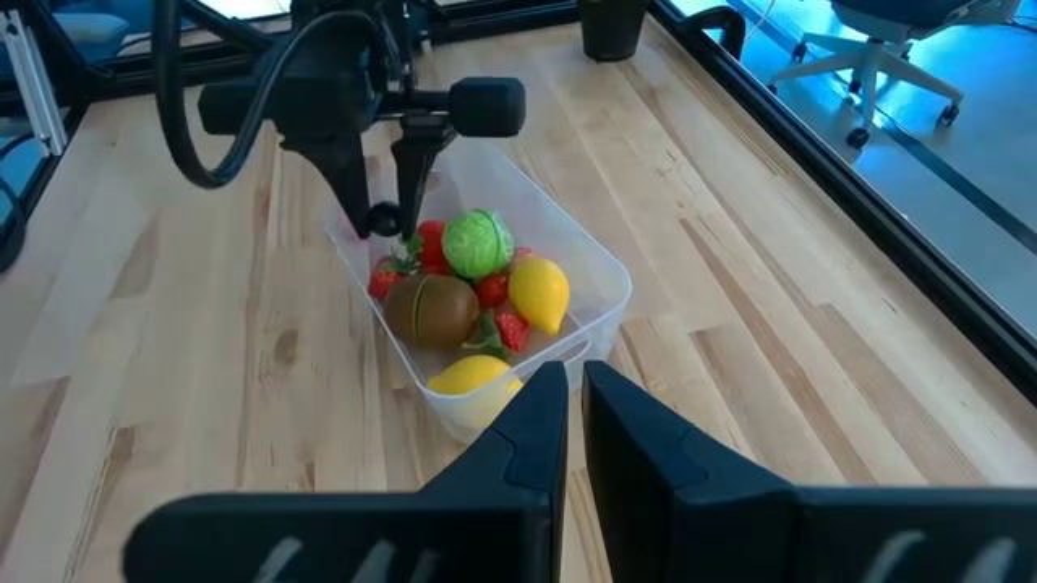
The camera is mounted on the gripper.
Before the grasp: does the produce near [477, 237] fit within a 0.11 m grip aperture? Yes
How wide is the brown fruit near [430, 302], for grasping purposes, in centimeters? 6.6 cm
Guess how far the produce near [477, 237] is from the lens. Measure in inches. 14.5 in
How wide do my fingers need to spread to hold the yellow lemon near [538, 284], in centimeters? 4.0 cm
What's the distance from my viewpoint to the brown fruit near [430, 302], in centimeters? 35.4 cm
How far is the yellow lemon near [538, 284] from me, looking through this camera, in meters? 0.329 m
